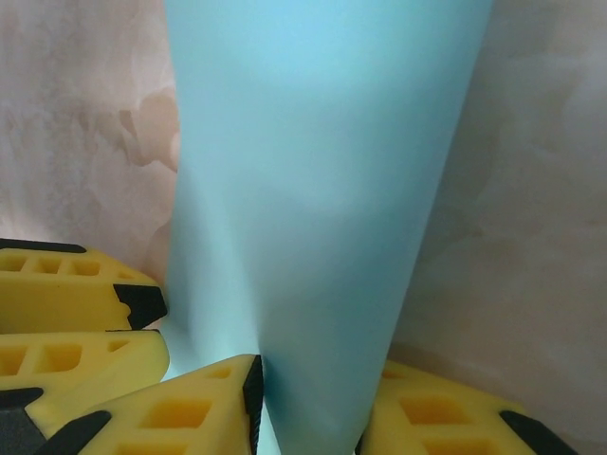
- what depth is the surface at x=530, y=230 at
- 6.9 centimetres
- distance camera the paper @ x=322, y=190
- 8.2 centimetres
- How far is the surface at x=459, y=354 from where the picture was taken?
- 8.0 centimetres
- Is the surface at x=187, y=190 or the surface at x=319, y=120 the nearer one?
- the surface at x=319, y=120
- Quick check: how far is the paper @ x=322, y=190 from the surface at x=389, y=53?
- 3.0 centimetres
